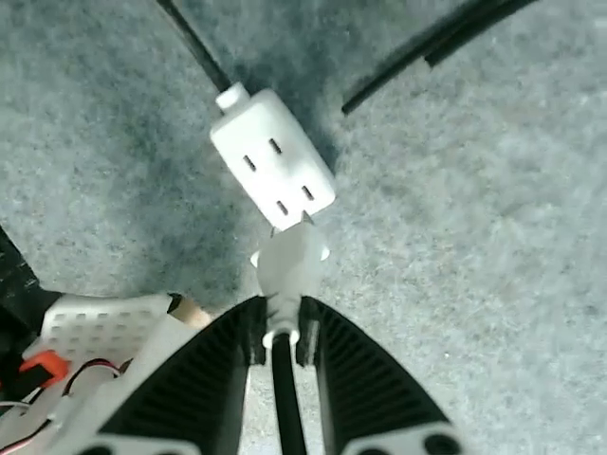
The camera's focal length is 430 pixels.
### What's the camera depth reading for the outlet socket at pixel [273, 171] (cm)? A rough figure will do. Answer in a sentence.
From the viewpoint of this photo, the outlet socket at pixel [273, 171] is 16 centimetres away.

### Which of pixel [341, 294] or pixel [510, 64] is the shorter distance from the camera? Answer in a sentence.
Between pixel [341, 294] and pixel [510, 64], the one that comes first in depth is pixel [510, 64].

### Using depth, how far is the outlet socket at pixel [273, 171] from pixel [510, 64] (cm)? A rough figure will do. Answer in a sentence.
Going straight from the outlet socket at pixel [273, 171] to pixel [510, 64] covers 10 centimetres.

### Work out how far pixel [415, 110] is from the camera's viewpoint. Give it in cm. A rough figure will do. Tell me briefly.
The image puts pixel [415, 110] at a depth of 17 centimetres.

### Where along the depth axis is pixel [414, 221], counting from the camera (cm)? A rough figure will do. Tell me briefly.
Along the camera's viewing axis, pixel [414, 221] is 19 centimetres out.

